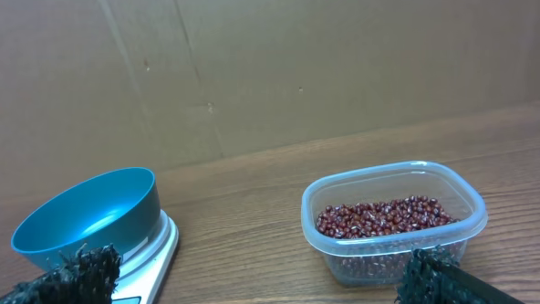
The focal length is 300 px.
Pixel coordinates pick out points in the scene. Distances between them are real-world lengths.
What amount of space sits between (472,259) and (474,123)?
330mm

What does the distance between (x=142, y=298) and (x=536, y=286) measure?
1.207 feet

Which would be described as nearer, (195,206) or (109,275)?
(109,275)

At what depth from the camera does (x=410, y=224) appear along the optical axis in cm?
29.6

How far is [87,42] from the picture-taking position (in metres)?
0.575

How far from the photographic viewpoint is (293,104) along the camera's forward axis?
0.594 metres

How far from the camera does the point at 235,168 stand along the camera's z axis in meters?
0.592

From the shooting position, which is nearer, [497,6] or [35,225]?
[35,225]

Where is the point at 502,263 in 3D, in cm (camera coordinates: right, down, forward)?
(21.6, 10.4, 27.7)

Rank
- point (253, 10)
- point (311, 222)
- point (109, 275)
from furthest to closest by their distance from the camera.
point (253, 10), point (311, 222), point (109, 275)

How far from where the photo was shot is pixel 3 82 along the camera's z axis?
61.9 centimetres

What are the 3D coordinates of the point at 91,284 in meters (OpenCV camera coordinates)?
(-0.049, 0.036, 0.079)

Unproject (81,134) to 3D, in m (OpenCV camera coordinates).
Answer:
(-0.424, -0.039, 0.655)

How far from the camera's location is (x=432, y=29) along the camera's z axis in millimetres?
521

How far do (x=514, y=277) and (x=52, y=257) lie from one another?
43.7 cm

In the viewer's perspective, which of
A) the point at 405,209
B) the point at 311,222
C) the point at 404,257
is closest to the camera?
the point at 404,257

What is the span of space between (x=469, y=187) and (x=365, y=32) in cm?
35.8

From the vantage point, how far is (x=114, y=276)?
92 mm

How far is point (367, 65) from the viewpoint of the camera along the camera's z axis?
1.817ft

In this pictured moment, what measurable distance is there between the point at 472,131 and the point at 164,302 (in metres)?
0.536

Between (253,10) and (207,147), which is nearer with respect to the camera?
(253,10)

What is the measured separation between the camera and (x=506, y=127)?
49.2 cm

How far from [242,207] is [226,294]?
0.521 feet
